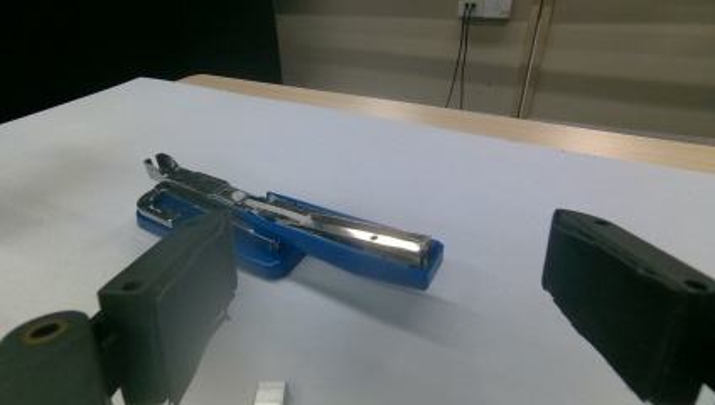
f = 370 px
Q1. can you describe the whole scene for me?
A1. an opened-out stapler with blue plastic and shiny metal parts sits on a white tabletop with a wooden edge. dark gripper fingers come in from the left and right, and a small white piece shows at the bottom edge. behind the table there's a beige wall with a socket and hanging cables, plus a dark area at the upper left.

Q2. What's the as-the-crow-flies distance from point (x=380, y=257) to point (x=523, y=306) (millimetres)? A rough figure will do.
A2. 79

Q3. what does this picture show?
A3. a blue and silver stapler lying opened out on a white table, between two dark gripper fingers.

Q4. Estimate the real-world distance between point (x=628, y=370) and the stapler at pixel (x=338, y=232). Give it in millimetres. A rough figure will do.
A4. 135

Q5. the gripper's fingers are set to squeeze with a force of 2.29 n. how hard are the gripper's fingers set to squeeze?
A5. they're set to squeeze with 2.29 n of force.

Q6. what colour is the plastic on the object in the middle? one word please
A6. blue

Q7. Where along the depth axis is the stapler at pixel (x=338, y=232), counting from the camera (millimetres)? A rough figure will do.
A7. 188

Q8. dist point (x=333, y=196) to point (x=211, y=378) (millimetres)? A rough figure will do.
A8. 146

